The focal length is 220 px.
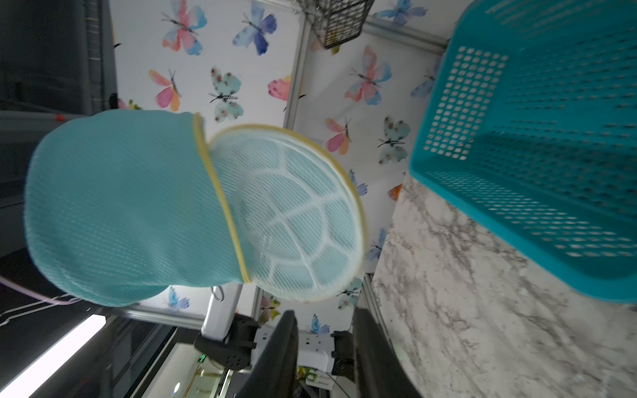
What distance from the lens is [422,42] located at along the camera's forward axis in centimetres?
62.5

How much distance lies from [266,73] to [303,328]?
88.4 cm

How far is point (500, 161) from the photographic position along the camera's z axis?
1.158 ft

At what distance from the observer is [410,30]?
2.011 ft

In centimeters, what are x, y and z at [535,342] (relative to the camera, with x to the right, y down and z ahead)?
(25.2, 15.8, 26.0)

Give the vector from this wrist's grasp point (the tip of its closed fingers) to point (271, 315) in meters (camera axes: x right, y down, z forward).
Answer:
(-0.196, 0.386, 0.792)

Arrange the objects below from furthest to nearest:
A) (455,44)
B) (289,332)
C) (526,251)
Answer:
(455,44) → (526,251) → (289,332)

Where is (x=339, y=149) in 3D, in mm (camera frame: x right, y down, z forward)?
(66, -148, 738)

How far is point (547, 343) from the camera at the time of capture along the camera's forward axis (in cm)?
24.9

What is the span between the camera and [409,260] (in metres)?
0.563

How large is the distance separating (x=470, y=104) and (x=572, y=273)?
319 millimetres

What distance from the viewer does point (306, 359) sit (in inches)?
20.28

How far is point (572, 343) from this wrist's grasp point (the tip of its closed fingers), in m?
0.305

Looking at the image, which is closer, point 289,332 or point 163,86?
point 289,332

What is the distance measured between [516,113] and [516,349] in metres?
0.311

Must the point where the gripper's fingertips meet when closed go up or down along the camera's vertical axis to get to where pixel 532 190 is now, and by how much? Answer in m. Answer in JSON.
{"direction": "up", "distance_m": 0.060}

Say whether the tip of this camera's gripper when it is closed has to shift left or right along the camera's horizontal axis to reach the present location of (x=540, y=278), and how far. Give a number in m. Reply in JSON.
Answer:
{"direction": "right", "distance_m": 0.265}

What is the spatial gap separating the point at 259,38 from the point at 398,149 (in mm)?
520

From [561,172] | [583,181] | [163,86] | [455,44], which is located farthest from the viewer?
[163,86]

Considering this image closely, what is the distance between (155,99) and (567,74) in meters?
0.937

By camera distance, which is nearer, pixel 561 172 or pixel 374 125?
pixel 561 172

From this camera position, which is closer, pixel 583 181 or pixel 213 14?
pixel 583 181

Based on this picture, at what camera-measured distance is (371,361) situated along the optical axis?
0.229 feet

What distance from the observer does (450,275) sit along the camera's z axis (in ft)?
1.360

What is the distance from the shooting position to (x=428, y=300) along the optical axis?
46.2 cm

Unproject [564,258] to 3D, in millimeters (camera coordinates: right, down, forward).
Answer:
(184, 43, 167)

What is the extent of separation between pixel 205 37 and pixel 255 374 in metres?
0.805
